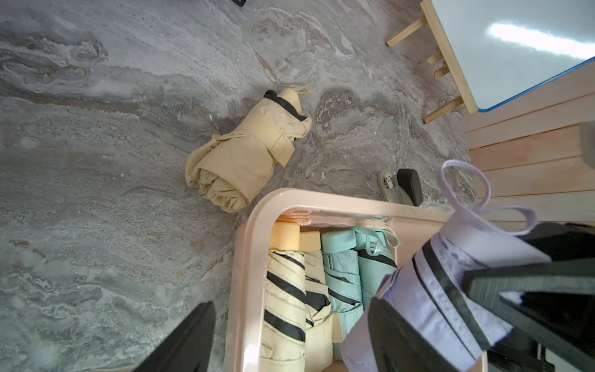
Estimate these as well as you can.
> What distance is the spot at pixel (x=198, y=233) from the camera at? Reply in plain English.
Looks like 23.9 centimeters.
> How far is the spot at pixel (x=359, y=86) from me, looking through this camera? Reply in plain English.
Estimated at 38.9 centimeters.
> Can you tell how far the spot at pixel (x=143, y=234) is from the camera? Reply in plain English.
About 21.5 centimeters.
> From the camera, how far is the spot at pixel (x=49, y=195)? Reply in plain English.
It's about 18.6 centimeters away.
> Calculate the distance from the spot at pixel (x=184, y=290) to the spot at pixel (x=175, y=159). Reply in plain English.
My estimate is 13.5 centimeters.
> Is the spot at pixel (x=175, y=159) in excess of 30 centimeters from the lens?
nope
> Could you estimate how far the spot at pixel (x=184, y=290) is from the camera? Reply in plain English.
22.7 centimeters from the camera.
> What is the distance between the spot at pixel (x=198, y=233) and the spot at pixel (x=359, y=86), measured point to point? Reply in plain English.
roughly 35.8 centimeters
